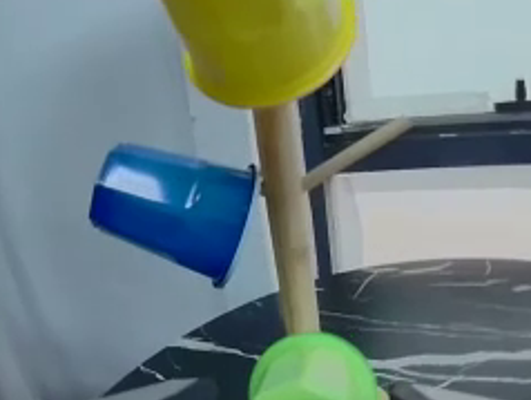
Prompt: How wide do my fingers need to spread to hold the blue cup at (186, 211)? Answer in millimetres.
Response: 48 millimetres

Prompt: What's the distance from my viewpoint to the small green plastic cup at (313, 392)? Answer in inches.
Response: 3.3 inches

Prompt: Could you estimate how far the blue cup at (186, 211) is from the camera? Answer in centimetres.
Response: 15.2 centimetres

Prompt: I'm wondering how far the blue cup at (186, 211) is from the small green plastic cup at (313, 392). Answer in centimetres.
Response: 10.1 centimetres

